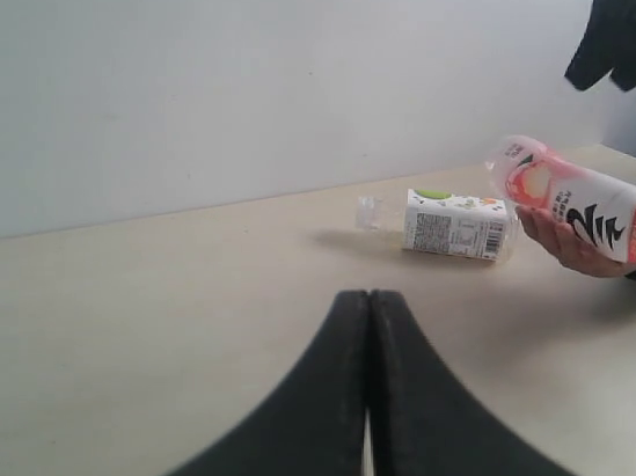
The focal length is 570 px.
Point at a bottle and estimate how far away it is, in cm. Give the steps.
Pixel: (614, 214)
Edge pixels: (579, 236), (613, 178)
Span in the image = √((613 − 579)² + (236 − 178)²) = 67 px
Actual span ≈ 5.3 cm
Depth = focal length × actual span / span in the image = 570 × 5.3 / 67 = 45.1 cm
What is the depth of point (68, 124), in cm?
59.3
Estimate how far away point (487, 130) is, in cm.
92.0
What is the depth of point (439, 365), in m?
0.086
